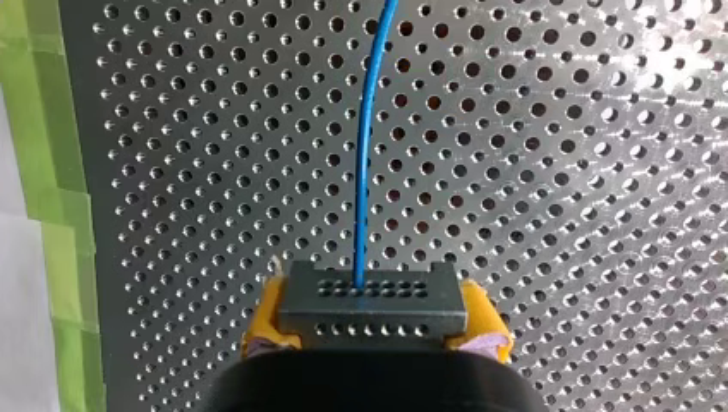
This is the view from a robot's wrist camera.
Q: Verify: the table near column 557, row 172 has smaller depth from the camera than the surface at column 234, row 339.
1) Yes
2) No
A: 1)
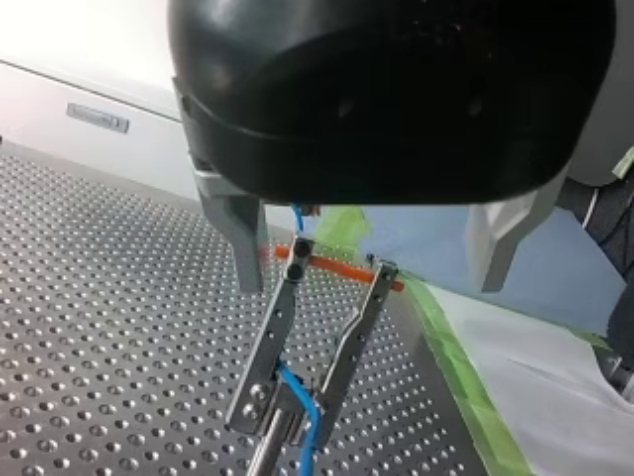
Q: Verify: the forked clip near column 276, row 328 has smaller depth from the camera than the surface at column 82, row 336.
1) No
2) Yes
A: 2)
